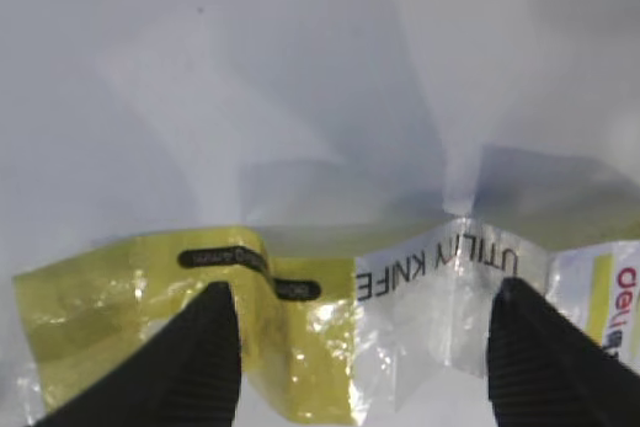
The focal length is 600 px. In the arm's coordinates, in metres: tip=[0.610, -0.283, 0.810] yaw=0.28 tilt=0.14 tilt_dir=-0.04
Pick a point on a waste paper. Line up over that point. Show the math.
Waste paper: at (340, 318)
Where the gripper would land: (362, 297)
Offset right in the picture ~ -0.005 m
Offset up in the picture ~ -0.002 m
Picture right, in the arm's axes = (cos(yaw), sin(yaw)) = (cos(0.28), sin(0.28)) = (0.961, 0.276)
Picture up, in the arm's axes = (-sin(yaw), cos(yaw)) = (-0.276, 0.961)
Move = offset right * picture right + offset up * picture up = -0.005 * (0.961, 0.276) + (-0.002) * (-0.276, 0.961) = (-0.004, -0.003) m
Goal = tip + move = (0.610, -0.283) + (-0.004, -0.003) = (0.606, -0.286) m
Length of the move = sqrt((-0.004)**2 + (-0.003)**2) = 0.005 m
Lined up already (within 0.02 m)? 0.005 < 0.02, so yes
